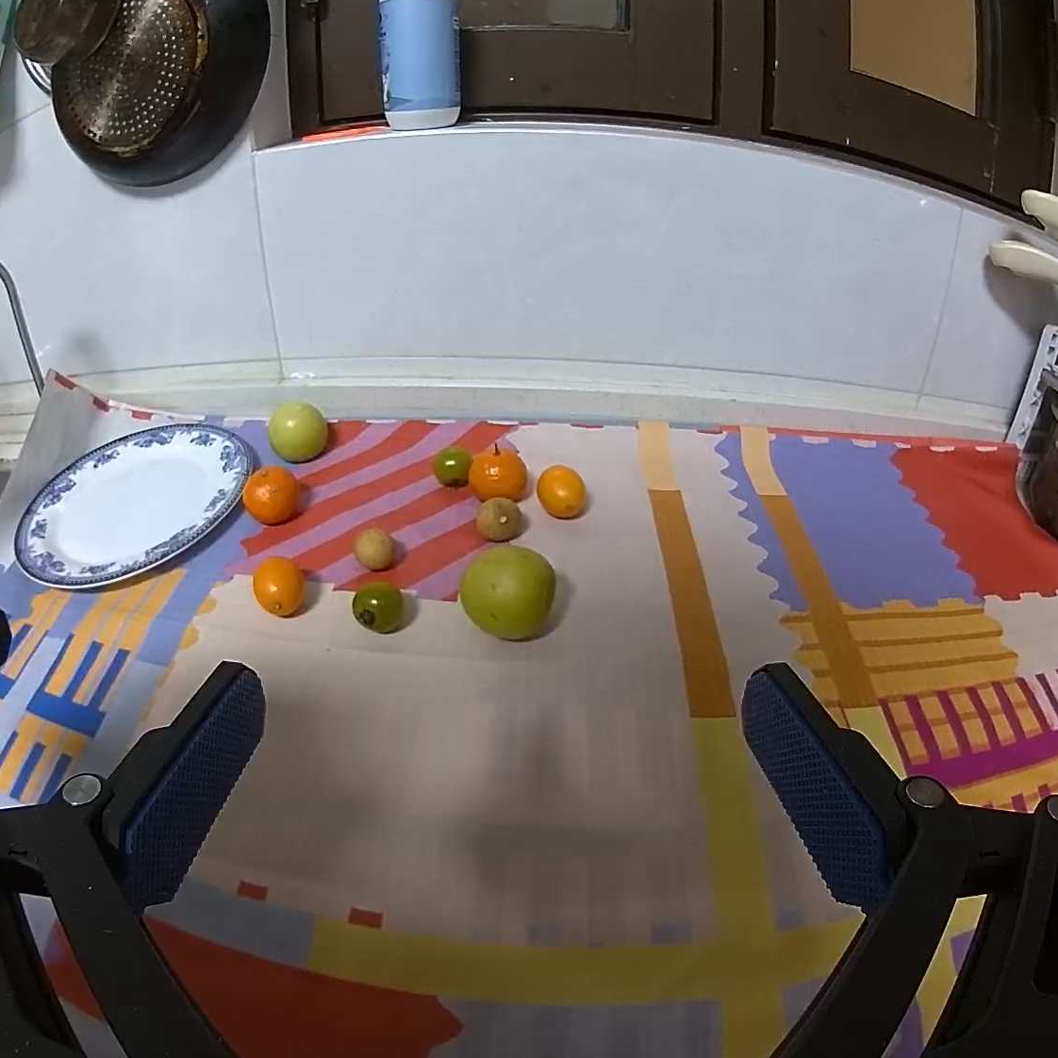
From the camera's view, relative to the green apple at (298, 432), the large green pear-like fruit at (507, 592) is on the right.
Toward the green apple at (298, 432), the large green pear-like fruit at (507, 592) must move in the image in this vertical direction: up.
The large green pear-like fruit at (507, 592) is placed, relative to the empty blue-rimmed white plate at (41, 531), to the right in this shot.
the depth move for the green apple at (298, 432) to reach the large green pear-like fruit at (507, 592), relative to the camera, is closer
